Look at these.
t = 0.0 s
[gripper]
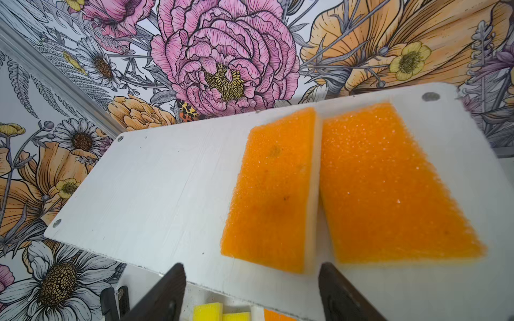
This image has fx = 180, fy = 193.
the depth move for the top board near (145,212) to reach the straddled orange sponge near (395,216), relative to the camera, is closer
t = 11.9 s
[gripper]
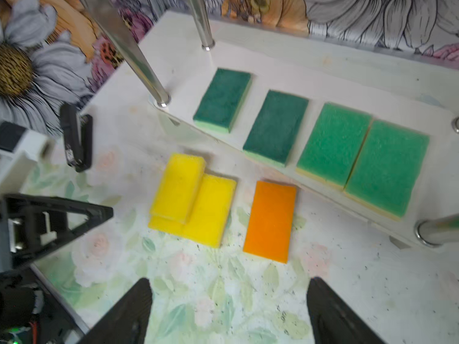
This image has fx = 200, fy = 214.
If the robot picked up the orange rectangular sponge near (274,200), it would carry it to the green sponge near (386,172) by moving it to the right in the frame.
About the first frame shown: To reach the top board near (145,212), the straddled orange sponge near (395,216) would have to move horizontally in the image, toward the left.
